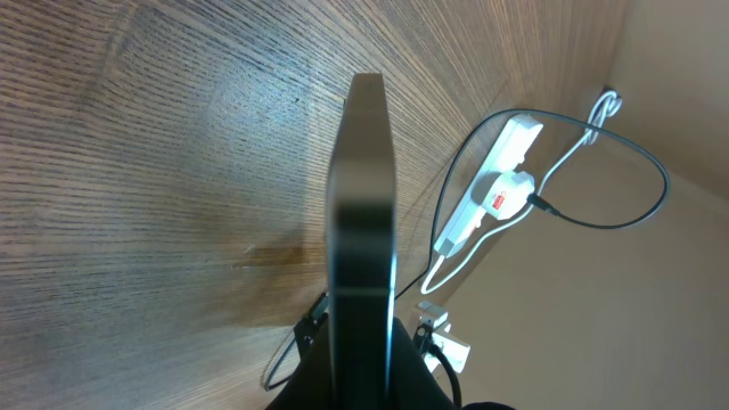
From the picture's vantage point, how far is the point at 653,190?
80.1 centimetres

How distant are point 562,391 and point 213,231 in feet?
3.094

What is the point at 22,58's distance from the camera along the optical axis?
9.4 centimetres

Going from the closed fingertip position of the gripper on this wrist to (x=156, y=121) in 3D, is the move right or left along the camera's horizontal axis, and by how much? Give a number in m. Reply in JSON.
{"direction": "left", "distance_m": 0.072}

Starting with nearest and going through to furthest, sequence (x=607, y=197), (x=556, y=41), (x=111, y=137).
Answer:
(x=111, y=137), (x=556, y=41), (x=607, y=197)

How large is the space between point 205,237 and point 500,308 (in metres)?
0.882

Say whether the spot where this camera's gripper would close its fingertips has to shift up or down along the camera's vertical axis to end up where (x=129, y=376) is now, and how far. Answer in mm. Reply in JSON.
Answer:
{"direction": "down", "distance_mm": 63}

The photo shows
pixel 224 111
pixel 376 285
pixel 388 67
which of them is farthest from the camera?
pixel 388 67

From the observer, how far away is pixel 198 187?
16.0 centimetres

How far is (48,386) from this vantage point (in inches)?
6.70

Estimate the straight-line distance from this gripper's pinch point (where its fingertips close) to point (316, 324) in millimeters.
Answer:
255

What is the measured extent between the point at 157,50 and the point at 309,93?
69 millimetres

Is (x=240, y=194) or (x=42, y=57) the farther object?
(x=240, y=194)

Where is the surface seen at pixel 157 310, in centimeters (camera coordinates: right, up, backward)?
(-10.8, -5.4, -19.0)

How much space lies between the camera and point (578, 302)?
2.775 ft

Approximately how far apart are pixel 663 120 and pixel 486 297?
53.2cm

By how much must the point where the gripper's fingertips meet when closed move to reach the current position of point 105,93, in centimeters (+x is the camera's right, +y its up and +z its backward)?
(-7.9, 6.8, -1.7)

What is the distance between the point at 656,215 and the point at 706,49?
0.478 m

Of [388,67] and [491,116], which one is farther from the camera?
[491,116]

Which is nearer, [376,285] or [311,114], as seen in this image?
[376,285]

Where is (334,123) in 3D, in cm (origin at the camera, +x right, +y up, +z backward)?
(-1.7, 4.4, -19.8)

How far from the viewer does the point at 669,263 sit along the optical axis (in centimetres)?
77.6

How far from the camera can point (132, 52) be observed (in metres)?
0.111

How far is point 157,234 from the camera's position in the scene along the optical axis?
0.160 meters

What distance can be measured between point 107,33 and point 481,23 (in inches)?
8.41

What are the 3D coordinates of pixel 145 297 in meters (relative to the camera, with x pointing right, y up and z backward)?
(-0.107, -0.045, -0.178)

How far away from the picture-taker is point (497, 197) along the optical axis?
0.410 metres
